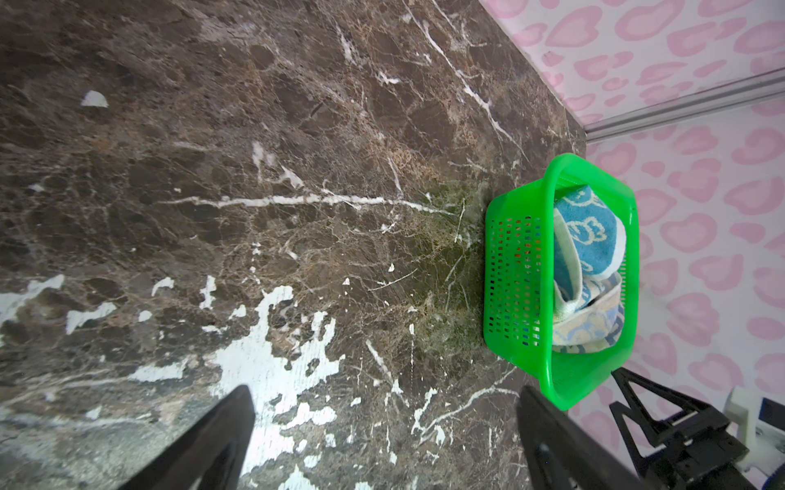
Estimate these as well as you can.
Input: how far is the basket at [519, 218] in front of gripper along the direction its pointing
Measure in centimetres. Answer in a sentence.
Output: Only counting the approach direction, the basket at [519, 218] is forward of the fingertip plane by 23.8cm.
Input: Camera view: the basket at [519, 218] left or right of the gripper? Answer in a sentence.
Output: The basket at [519, 218] is positioned to the gripper's right.
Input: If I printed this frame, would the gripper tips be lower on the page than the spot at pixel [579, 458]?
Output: No.
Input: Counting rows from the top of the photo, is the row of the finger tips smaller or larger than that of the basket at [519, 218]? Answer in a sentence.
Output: The row number is larger for the finger tips.
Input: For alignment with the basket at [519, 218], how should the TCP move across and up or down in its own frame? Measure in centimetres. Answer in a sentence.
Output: To center the basket at [519, 218] on the tool axis, the gripper moves 16.5cm right and 3.1cm down.
